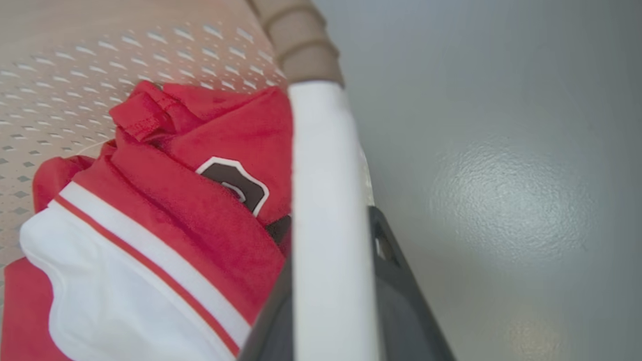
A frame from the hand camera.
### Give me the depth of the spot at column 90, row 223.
14.5cm

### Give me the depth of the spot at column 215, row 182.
15.9cm

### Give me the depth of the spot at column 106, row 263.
14.2cm

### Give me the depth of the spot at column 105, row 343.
14.6cm

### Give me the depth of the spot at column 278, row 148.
16.2cm

